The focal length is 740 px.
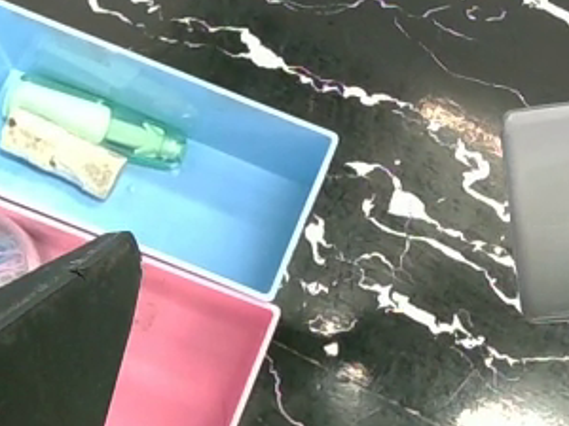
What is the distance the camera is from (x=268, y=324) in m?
0.289

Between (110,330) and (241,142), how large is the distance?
214 mm

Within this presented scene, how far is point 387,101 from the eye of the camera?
0.382 m

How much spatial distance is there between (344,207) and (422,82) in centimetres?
8.1

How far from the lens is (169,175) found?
0.364 metres

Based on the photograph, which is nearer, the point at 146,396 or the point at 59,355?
the point at 59,355

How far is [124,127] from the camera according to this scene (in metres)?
0.355

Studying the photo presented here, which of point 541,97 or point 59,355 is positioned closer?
point 59,355

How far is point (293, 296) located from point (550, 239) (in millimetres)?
270

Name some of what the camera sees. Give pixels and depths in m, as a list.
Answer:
- light blue bin (226,167): 0.366 m
- green highlighter (103,127): 0.353 m
- pink bin (179,366): 0.344 m

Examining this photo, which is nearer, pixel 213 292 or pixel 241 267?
pixel 213 292

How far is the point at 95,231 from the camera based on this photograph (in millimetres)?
285

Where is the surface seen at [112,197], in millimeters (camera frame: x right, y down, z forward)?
(-80, -8, 359)

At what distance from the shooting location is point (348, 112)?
1.246 feet

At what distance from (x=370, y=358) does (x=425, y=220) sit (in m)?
0.073

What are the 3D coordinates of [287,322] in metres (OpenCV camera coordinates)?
(0.002, 0.051, 0.355)

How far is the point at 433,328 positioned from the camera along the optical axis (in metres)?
0.357

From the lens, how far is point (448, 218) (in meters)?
0.370
